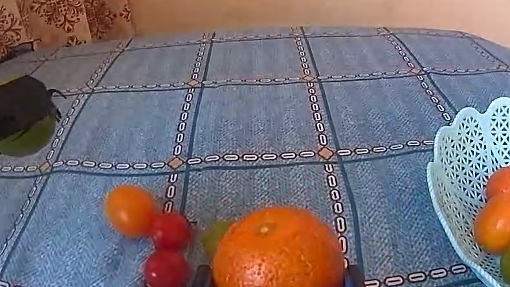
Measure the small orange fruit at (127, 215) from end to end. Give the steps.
True size ~ 3.6 cm
Endpoints: (119, 234), (142, 187)
Size in pixels = sqrt((142 - 119)**2 + (234 - 187)**2) = 52 px
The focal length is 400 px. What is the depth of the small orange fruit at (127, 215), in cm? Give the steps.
Depth = focal length * true size / size in pixels = 400 * 3.6 / 52 = 27.7 cm
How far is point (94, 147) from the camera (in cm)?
34.1
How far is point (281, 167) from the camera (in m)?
0.326
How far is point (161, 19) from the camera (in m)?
1.093
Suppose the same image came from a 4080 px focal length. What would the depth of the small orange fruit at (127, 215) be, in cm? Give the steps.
Depth = focal length * true size / size in pixels = 4080 * 3.6 / 52 = 282.5 cm
